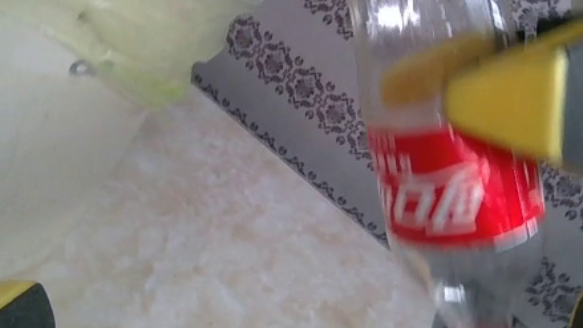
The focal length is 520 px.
Set the gripper width for the red label @ <452, 189>: how wide is it? 41 mm
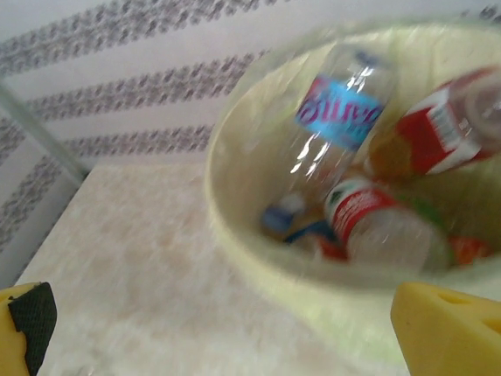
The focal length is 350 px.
Set the gripper width for the blue-and-pink label @ <340, 114>: how wide is it? 65 mm
